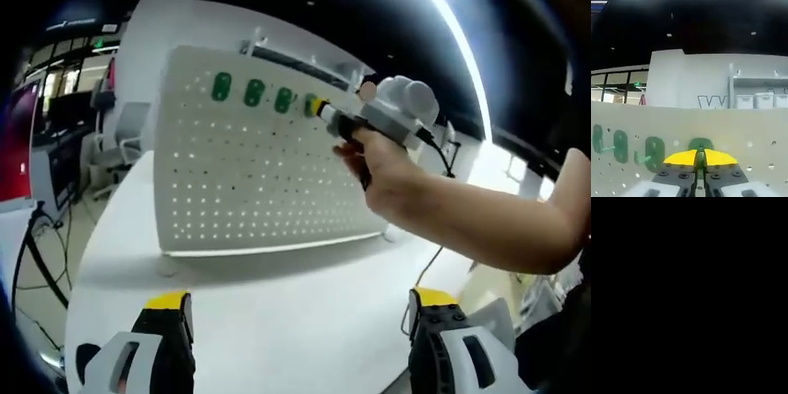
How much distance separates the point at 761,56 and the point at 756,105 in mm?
1382

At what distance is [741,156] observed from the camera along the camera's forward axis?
120mm

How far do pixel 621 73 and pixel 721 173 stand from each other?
4.434m

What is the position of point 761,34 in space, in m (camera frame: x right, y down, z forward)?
(1.360, -1.208, 2.065)

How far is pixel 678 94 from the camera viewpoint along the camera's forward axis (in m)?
2.699

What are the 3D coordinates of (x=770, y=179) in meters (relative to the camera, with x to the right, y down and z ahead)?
(0.085, 0.092, 0.107)

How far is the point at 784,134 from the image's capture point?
0.113 meters

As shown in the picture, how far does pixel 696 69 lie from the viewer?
111.29 inches

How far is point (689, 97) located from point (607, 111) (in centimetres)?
257.3

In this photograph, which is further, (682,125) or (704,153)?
(682,125)

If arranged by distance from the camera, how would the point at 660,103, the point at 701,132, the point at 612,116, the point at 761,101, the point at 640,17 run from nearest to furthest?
the point at 701,132
the point at 612,116
the point at 761,101
the point at 640,17
the point at 660,103

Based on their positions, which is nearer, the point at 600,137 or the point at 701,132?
the point at 701,132

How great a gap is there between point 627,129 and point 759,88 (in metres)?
2.716

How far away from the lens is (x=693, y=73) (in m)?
2.824

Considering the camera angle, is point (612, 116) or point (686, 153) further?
point (612, 116)

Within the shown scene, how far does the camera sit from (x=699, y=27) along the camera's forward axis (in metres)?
2.170

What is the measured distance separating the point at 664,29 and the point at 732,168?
2.645 meters

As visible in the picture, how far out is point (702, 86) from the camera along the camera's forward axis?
272.8 centimetres

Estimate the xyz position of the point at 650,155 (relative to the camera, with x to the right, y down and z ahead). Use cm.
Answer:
(-4.5, 6.6, 14.0)

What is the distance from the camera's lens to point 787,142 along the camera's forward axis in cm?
11.0

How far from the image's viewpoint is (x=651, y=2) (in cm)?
166.9

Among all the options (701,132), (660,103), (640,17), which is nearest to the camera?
(701,132)

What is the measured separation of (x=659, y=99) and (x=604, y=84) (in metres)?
2.679
